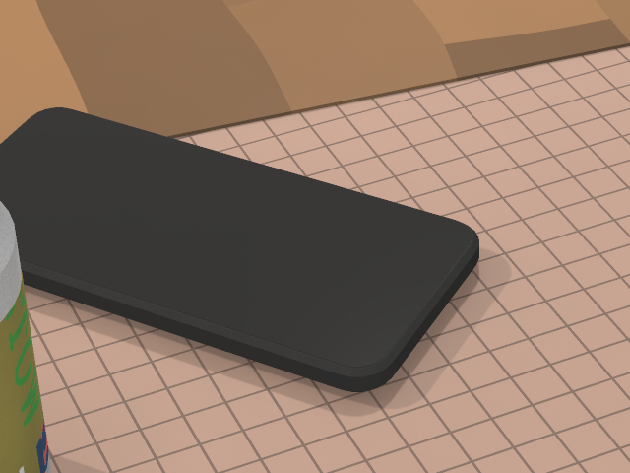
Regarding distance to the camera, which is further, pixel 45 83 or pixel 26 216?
pixel 45 83

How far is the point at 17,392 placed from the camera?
453mm

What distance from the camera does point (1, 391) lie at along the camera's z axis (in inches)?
17.59

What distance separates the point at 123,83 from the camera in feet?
2.086

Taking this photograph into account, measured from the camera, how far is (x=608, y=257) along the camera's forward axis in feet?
1.838

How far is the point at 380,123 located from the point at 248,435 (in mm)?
141

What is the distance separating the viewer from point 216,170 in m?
0.583

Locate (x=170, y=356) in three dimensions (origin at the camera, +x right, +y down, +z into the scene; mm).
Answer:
(-38, 31, 533)

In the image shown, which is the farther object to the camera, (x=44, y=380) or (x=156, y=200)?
(x=156, y=200)

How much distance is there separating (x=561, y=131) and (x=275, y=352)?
13.7cm

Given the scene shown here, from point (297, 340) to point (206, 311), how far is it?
0.089ft

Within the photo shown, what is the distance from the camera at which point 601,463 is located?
49.6 cm

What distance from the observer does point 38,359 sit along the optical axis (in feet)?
1.751

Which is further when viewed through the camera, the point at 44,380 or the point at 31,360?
the point at 44,380

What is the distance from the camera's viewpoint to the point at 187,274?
0.545 metres

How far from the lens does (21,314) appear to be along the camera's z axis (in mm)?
449

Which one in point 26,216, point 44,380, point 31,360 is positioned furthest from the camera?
point 26,216

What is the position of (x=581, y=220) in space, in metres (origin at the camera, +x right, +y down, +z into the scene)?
(0.075, -0.005, 0.574)

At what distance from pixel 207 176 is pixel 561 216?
10.1 centimetres

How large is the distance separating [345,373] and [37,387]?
84mm

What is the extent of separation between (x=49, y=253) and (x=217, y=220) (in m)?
0.047

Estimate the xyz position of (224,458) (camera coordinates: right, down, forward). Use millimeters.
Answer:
(-22, 55, 502)

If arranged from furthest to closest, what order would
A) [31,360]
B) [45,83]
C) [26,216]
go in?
[45,83], [26,216], [31,360]
